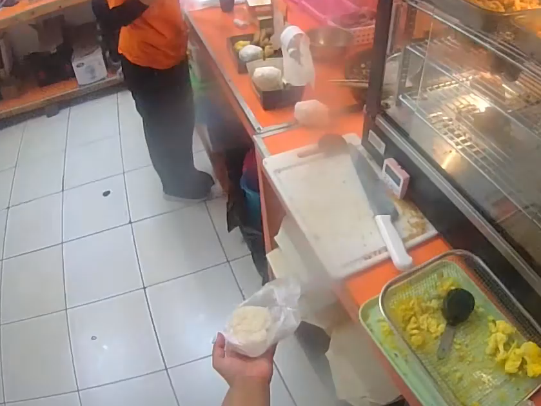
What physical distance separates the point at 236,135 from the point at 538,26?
4.513 feet

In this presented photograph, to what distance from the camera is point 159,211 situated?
1881 mm

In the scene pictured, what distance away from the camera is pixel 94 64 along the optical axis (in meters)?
2.51

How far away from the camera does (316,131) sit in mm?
962

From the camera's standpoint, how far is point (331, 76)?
1106 millimetres

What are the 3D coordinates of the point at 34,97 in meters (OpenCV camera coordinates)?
(-1.821, -0.705, 2.545)

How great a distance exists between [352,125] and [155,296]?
114.3 cm

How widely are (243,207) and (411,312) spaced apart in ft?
3.92

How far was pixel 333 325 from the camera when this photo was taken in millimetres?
1078

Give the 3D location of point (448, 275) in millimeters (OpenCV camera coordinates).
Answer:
(312, 138, 655)

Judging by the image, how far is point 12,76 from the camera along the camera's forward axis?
7.881 ft

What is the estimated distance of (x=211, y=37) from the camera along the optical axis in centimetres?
150.6

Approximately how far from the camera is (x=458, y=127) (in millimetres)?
747

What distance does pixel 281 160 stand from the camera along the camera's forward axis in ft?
2.93

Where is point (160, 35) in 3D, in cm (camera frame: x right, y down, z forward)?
(-43.6, -61.6, 136.9)
